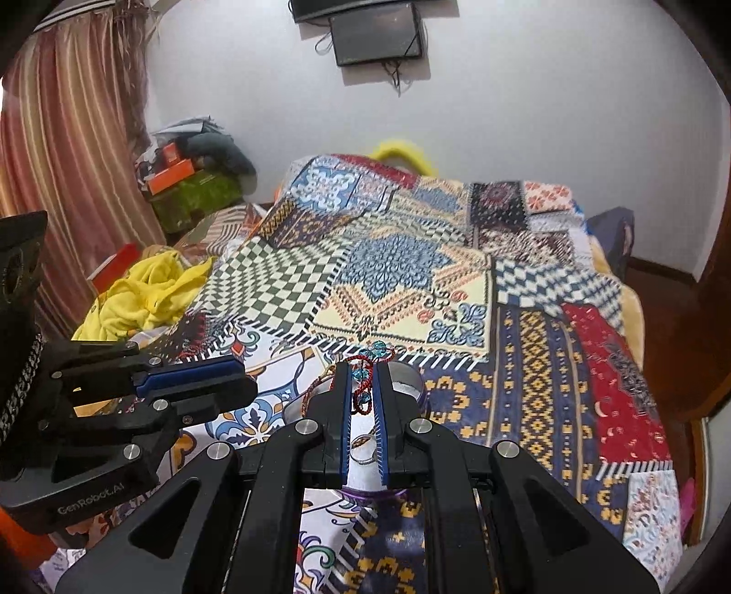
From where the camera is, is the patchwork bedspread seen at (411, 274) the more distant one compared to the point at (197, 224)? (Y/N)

N

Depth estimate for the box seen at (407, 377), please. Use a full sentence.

The box seen at (407, 377) sits 0.189 meters from the camera.

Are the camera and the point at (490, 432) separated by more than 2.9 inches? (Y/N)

Y

